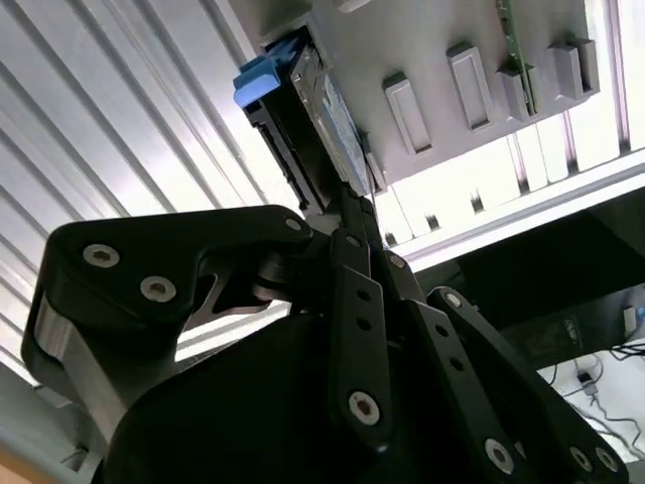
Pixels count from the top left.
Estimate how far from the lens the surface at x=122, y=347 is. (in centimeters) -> The surface at x=122, y=347 sits about 7 centimeters away.
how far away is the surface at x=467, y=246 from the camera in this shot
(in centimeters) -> Around 36 centimeters.
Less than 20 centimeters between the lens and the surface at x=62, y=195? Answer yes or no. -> No
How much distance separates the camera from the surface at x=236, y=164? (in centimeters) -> Estimated at 32 centimeters.
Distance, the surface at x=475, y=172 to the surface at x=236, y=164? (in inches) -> Around 8 inches, point to point.
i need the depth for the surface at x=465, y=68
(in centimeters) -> Its depth is about 27 centimeters.
